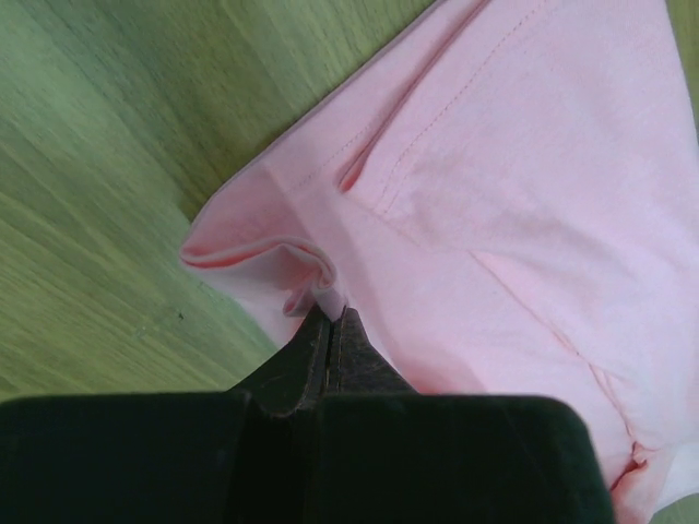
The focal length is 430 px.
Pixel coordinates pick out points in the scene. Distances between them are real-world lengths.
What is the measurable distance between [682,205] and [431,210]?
152 millimetres

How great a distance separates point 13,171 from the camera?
0.136m

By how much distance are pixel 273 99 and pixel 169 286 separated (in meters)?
0.085

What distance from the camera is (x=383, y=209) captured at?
0.572ft

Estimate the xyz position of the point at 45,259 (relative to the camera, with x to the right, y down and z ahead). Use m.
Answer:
(-0.111, -0.003, 0.153)

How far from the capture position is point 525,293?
0.744 feet

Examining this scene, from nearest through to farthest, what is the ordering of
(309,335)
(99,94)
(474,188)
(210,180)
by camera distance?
(309,335), (99,94), (210,180), (474,188)

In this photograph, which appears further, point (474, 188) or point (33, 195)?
point (474, 188)

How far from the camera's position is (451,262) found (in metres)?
0.204

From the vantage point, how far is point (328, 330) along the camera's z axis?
4.60 inches

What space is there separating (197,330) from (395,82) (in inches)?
5.15

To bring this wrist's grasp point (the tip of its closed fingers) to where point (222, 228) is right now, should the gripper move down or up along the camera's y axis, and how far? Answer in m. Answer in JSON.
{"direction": "up", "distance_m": 0.031}

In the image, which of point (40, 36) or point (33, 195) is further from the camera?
point (33, 195)

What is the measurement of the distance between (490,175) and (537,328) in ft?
0.368

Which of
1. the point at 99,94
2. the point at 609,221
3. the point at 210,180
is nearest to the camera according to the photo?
the point at 99,94

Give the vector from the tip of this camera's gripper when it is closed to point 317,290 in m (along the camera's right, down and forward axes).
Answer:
(-0.006, -0.009, -0.005)

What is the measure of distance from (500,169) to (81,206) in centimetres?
16.2

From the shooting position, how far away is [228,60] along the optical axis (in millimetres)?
135

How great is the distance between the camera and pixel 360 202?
0.563 feet

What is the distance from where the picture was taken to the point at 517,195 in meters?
0.189

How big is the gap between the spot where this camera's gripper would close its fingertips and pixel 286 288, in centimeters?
3.5

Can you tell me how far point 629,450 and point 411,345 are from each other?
0.294 metres

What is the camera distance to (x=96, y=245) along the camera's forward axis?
15.6cm

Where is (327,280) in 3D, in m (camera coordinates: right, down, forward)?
(-0.009, 0.004, 0.150)

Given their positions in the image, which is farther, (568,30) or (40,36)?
(568,30)

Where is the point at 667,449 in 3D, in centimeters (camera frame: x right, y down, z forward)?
(30.0, 17.2, 40.2)

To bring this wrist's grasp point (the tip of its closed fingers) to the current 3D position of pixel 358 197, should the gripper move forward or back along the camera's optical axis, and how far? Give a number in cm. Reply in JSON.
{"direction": "forward", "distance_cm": 2.0}
